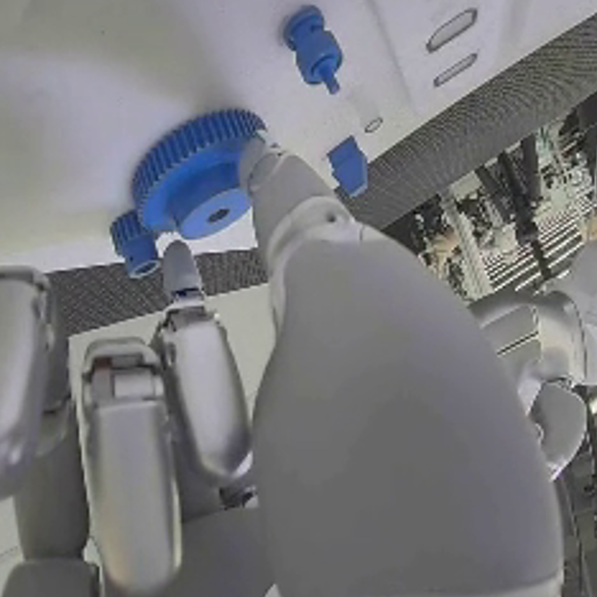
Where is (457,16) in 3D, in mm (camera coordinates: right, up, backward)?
(66, 92, -115)

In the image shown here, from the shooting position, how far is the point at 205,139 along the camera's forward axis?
0.116 meters

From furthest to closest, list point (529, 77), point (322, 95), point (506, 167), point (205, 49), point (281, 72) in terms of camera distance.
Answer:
point (506, 167), point (529, 77), point (322, 95), point (281, 72), point (205, 49)

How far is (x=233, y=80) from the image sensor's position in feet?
0.355

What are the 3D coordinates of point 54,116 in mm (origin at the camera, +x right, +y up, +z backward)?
(-67, 41, -77)

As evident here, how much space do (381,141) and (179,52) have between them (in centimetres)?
17.6

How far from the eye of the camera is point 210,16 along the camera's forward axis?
0.262 feet

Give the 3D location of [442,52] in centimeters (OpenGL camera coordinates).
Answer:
(6.8, 9.1, -13.7)

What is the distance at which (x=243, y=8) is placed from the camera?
0.083 m

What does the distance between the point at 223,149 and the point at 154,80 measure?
38mm

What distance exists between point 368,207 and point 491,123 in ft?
0.555

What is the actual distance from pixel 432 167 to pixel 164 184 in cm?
35.9

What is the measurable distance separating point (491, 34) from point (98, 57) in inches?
6.69

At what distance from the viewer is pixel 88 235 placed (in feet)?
0.469

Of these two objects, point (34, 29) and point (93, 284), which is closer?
point (34, 29)

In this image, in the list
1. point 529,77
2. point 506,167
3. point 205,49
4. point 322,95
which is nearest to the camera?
point 205,49

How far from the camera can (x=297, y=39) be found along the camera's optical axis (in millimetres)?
97

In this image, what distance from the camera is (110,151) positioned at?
104mm

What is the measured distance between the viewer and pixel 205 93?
0.107 m

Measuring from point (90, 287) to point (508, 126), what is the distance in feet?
1.575

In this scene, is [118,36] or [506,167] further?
[506,167]

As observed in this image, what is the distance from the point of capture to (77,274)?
0.180 meters
